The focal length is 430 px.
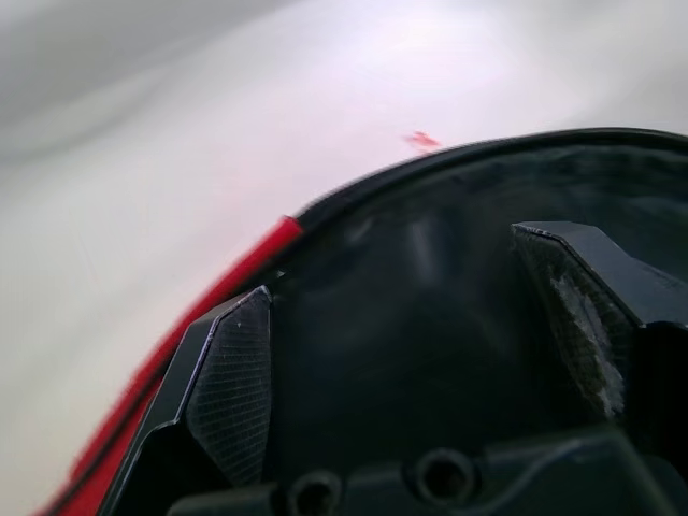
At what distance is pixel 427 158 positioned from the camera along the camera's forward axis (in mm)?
113

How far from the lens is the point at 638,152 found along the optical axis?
0.343 ft

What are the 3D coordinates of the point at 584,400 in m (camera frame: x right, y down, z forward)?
(0.041, 0.024, 0.071)

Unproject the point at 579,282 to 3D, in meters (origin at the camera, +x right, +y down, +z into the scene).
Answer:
(0.039, 0.004, 0.067)

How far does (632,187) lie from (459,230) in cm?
4.4

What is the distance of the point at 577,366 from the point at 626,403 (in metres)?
0.013

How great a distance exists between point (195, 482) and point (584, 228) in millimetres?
77

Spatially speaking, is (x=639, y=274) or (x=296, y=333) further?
(x=296, y=333)

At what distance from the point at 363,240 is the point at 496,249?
0.031 metres

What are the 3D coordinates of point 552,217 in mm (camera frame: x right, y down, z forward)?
(52, -10, 103)

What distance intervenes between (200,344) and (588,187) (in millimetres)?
99

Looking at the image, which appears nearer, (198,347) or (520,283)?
(198,347)

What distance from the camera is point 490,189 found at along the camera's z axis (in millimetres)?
109

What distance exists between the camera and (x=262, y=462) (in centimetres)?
7.6

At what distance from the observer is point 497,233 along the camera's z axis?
4.00 inches

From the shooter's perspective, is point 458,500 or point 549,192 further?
point 549,192

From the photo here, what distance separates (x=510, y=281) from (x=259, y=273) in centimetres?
5.7

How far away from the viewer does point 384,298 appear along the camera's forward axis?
97 millimetres

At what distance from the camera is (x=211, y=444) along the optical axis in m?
0.062

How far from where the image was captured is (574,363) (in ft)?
0.238

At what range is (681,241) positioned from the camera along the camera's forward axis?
0.096 m
